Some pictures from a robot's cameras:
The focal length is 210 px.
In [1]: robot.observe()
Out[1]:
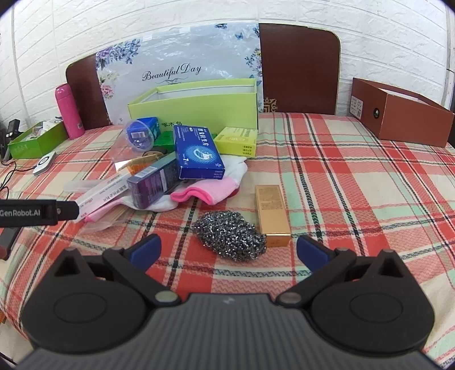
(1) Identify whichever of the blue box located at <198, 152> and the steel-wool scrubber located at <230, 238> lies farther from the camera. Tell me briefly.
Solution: The blue box is further.
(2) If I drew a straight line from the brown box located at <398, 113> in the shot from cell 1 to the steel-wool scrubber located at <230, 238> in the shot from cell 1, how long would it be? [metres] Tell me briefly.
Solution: I get 0.454 m.
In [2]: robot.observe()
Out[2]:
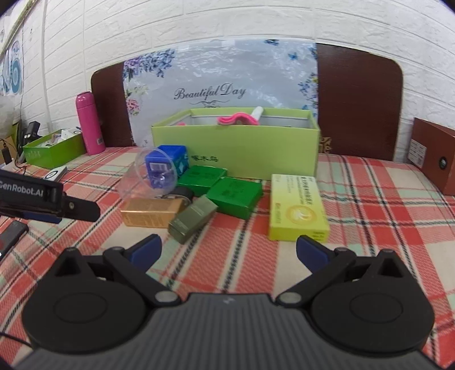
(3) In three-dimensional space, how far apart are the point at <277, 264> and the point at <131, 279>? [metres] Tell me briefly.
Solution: Best guess: 0.163 m.
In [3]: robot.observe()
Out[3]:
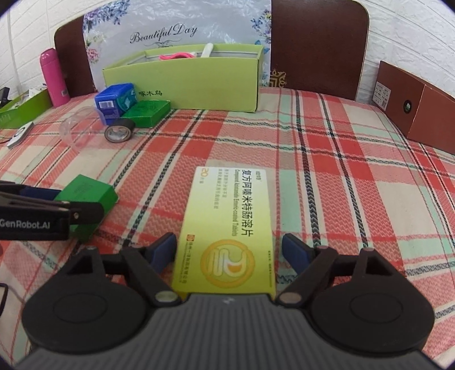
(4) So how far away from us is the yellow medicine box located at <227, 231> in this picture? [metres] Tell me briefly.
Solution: 0.150 m from the camera.
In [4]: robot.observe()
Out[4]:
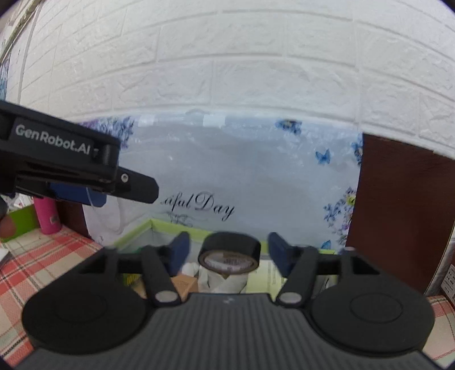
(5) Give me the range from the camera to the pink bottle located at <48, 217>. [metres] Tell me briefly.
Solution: About 0.378 m from the camera.
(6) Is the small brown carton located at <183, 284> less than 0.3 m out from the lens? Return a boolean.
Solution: true
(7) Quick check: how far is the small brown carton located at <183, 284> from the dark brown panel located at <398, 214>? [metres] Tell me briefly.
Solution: 0.287 m
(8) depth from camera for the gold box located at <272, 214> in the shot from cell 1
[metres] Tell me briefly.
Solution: 0.231 m from the camera.
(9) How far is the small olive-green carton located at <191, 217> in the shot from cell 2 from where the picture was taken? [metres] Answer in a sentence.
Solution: The small olive-green carton located at <191, 217> in the shot from cell 2 sits about 0.230 m away.
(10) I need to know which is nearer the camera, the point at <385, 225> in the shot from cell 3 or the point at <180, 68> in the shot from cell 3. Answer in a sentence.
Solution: The point at <385, 225> in the shot from cell 3 is closer.
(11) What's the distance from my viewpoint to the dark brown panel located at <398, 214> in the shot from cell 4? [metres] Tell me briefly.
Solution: I'd say 0.214 m.
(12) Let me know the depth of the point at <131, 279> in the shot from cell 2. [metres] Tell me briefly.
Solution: About 0.063 m from the camera.
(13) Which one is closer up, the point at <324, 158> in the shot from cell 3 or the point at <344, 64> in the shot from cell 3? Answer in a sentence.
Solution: The point at <324, 158> in the shot from cell 3 is nearer.
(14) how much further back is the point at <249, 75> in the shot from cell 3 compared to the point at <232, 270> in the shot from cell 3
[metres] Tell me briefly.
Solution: By about 0.147 m.
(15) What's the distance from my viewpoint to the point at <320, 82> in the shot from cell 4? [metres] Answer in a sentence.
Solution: The camera is 0.232 m from the point at <320, 82> in the shot from cell 4.
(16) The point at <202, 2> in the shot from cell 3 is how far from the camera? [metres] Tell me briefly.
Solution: Around 0.318 m.
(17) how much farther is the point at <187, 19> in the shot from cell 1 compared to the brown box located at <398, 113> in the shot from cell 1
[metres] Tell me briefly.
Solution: 0.094 m.
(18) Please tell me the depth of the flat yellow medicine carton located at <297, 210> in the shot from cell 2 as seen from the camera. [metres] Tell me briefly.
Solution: 0.238 m, roughly.
